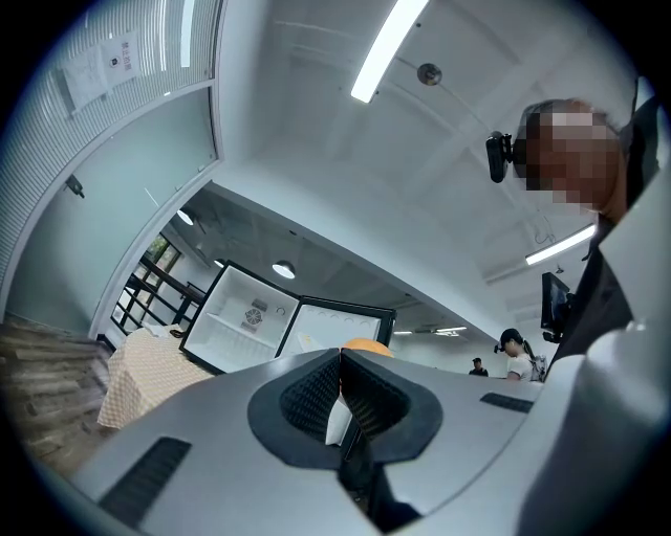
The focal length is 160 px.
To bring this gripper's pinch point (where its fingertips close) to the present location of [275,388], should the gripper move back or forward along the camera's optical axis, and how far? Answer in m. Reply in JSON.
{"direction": "back", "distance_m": 0.054}

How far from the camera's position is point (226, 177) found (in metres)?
1.627

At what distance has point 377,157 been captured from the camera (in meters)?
2.109

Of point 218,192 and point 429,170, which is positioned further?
point 429,170

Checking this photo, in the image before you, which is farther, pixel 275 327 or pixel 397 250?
pixel 397 250

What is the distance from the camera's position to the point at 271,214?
1.733 meters

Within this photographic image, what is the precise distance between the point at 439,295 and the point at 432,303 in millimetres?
170

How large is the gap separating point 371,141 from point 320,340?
2.643m

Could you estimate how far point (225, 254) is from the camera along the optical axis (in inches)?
180.60

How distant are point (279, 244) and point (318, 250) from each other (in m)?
1.038

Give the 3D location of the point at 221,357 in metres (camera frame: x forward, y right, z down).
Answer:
(0.615, -0.569, 0.434)

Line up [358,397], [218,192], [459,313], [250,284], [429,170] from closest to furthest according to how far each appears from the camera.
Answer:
[358,397]
[250,284]
[218,192]
[429,170]
[459,313]

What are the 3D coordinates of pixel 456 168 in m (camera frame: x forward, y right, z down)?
(1.781, 1.768, -1.517)

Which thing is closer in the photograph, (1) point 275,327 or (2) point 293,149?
(1) point 275,327

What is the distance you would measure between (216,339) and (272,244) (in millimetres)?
3390

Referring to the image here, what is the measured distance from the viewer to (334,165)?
2341 millimetres

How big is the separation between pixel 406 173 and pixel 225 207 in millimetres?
3824

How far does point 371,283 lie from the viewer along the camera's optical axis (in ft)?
12.327

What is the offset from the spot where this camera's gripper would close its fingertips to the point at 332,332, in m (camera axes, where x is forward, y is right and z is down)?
(0.418, -0.025, 0.166)

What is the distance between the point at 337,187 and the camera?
221.8 cm

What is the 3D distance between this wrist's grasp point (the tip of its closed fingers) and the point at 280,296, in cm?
70.8

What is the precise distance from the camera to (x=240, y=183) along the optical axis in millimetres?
1669

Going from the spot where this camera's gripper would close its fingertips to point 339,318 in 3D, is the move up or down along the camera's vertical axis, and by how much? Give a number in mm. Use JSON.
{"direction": "down", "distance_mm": 122}

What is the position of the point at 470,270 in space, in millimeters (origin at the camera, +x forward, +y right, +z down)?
(2824, 2852, 23)

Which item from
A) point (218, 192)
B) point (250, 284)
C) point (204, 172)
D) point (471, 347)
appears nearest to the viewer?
point (250, 284)

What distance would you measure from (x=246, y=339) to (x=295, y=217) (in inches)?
55.83

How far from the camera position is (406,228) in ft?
7.999
